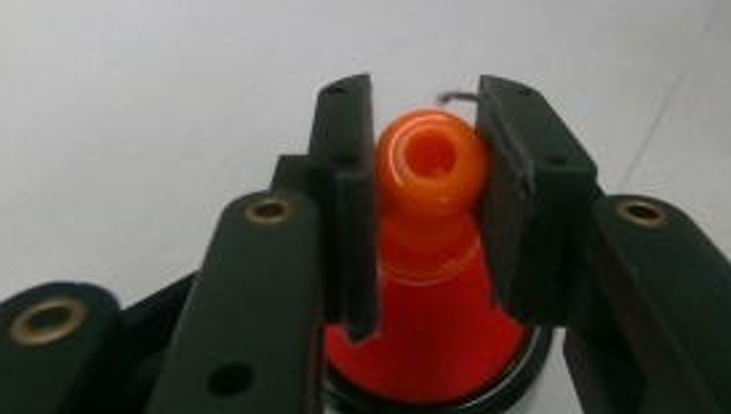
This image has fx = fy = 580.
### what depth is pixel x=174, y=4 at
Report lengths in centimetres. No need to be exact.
I'd estimate 20 centimeters.

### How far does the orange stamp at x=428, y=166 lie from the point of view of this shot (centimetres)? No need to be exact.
About 10 centimeters.

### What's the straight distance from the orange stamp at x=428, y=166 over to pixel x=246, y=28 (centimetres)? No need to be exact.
I get 12 centimeters.

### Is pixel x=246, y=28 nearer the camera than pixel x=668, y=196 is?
No.

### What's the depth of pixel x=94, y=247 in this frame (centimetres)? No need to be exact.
16 centimeters from the camera.

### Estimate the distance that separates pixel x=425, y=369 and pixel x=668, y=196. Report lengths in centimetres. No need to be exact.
About 10 centimeters apart.

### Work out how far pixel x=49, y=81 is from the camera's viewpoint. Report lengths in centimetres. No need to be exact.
Its depth is about 18 centimeters.

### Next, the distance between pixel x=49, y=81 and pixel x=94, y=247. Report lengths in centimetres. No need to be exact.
It comes to 6 centimeters.

